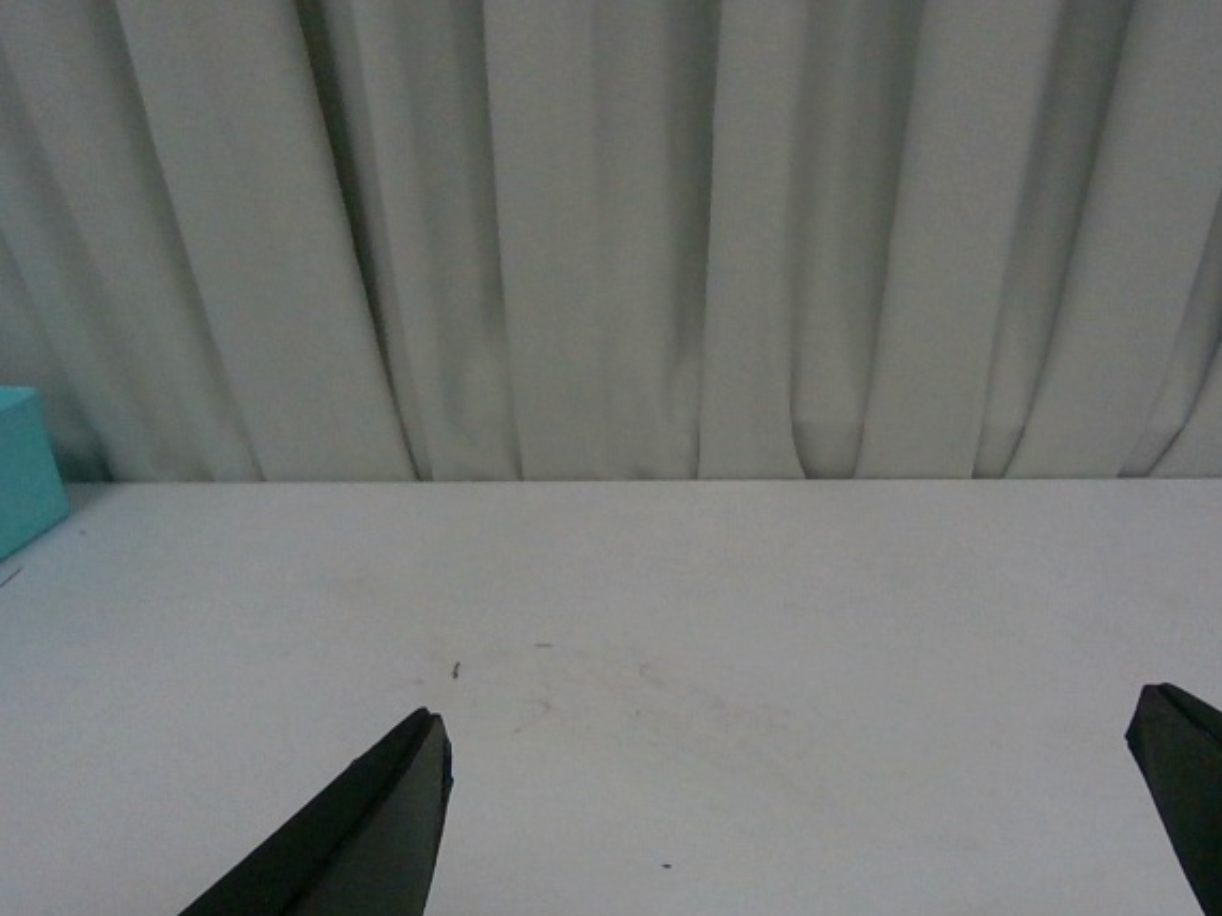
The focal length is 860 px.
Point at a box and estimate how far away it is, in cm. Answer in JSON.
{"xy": [28, 467], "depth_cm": 58.8}
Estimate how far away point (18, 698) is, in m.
0.481
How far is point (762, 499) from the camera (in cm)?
67.2
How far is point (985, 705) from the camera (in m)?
0.474
